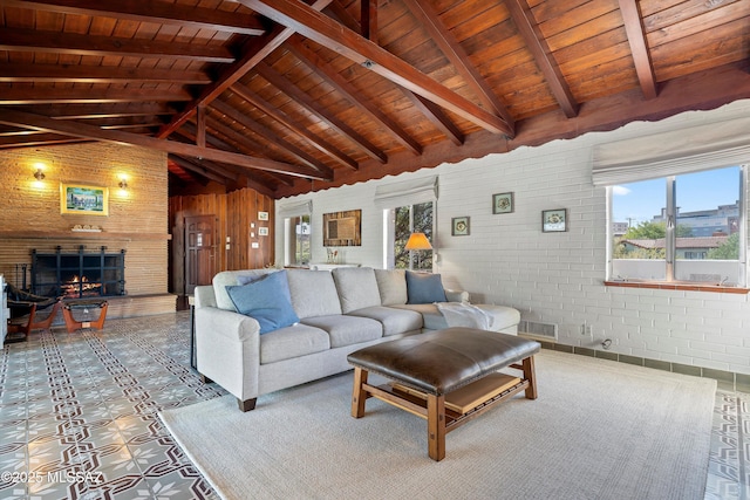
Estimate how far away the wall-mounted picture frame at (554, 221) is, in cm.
407.4
